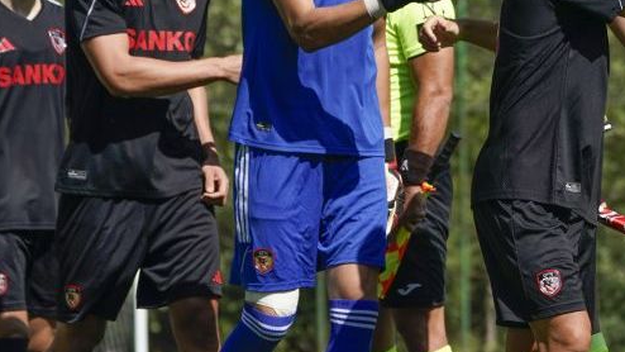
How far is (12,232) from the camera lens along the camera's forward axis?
646 inches

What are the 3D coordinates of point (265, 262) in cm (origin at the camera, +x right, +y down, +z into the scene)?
(-16, 29, 1284)

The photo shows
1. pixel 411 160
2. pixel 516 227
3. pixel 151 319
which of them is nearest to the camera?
pixel 516 227

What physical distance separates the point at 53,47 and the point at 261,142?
13.0 feet

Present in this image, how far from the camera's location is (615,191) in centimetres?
4673

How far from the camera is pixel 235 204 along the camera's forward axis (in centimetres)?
1298

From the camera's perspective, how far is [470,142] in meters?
44.8

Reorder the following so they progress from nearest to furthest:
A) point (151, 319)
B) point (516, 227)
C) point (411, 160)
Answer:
point (516, 227) → point (411, 160) → point (151, 319)

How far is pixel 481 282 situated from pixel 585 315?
32970mm

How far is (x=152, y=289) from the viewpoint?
579 inches

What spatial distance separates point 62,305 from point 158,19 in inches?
45.4

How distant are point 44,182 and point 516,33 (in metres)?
4.69

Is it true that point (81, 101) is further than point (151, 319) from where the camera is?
No

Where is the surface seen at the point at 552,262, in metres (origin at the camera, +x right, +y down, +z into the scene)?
(0.75, 0.27, 12.00)

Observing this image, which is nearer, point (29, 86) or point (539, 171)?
point (539, 171)

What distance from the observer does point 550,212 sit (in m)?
12.1

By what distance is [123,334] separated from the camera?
154 ft

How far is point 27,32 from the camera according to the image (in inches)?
656

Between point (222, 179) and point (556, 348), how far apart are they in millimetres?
3154

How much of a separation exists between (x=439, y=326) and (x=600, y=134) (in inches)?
122

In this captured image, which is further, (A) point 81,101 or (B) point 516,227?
(A) point 81,101

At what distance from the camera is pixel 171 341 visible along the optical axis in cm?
4812

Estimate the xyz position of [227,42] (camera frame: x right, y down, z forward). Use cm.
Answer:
(-104, -163, 4716)
